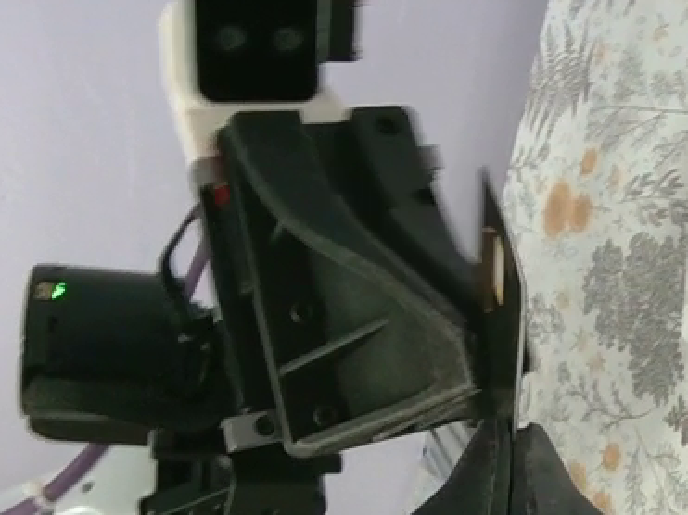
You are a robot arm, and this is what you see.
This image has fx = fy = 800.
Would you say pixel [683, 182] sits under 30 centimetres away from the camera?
No
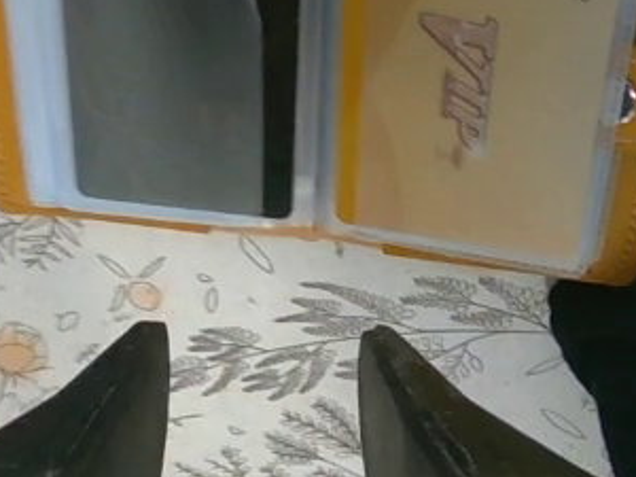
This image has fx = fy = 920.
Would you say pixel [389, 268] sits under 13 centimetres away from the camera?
No
